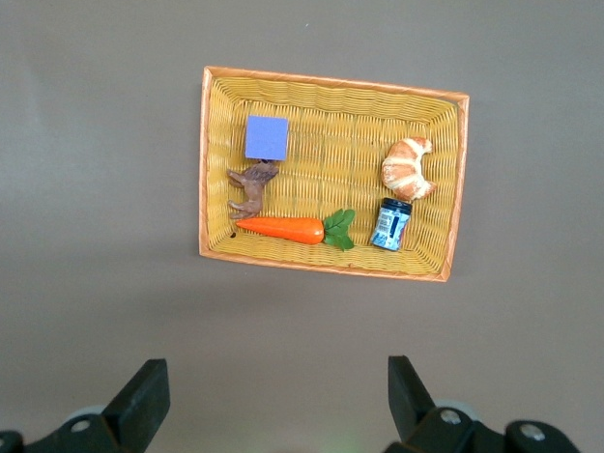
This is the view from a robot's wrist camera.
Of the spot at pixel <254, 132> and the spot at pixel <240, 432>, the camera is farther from the spot at pixel <240, 432>.
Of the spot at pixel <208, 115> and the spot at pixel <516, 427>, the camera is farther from the spot at pixel <208, 115>.
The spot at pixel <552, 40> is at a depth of 58.6 centimetres.
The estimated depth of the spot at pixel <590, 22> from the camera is 58.2 centimetres.
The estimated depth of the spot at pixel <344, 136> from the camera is 60.5 centimetres.
